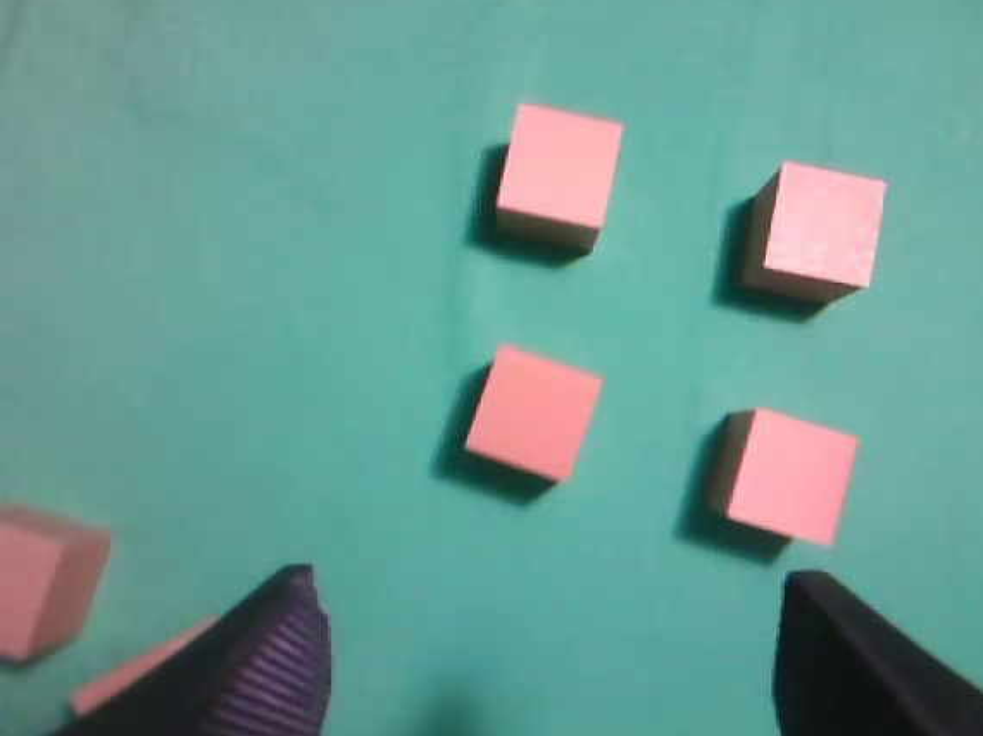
If I'm looking through this camera, how far away is the two-column cubes (cm)? No need to be exact. Just the number.
23
how wide would u say the two-column cubes is
Measure in cm. No need to be exact. Just the number.
3
